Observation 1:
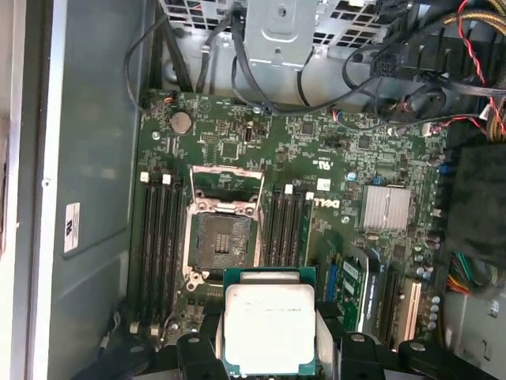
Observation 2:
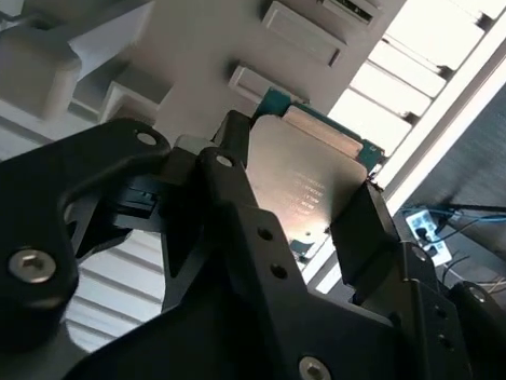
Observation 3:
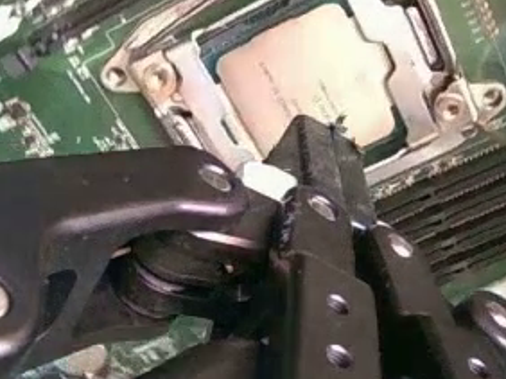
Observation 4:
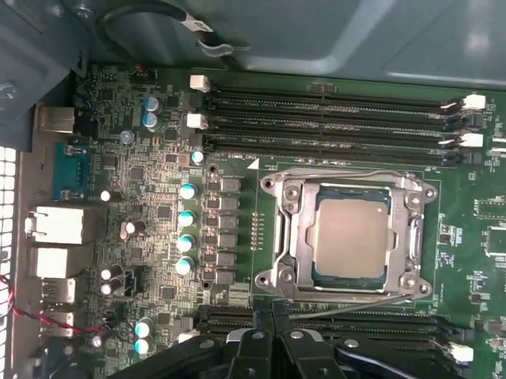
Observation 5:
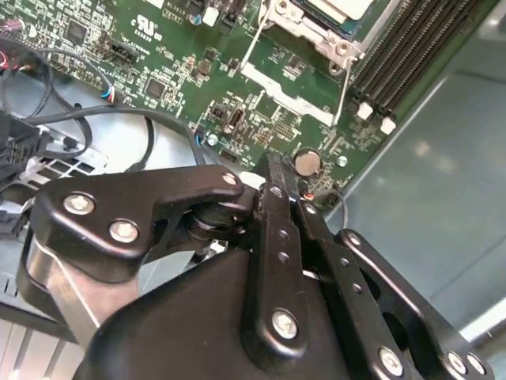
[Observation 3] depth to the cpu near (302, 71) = 20 centimeters
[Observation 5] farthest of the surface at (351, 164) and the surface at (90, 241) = the surface at (351, 164)
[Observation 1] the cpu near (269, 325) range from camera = 14 centimeters
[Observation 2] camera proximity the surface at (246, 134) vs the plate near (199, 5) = the surface at (246, 134)
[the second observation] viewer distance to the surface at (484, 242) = 134 centimeters
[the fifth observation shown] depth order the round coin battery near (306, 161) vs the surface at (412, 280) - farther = the round coin battery near (306, 161)
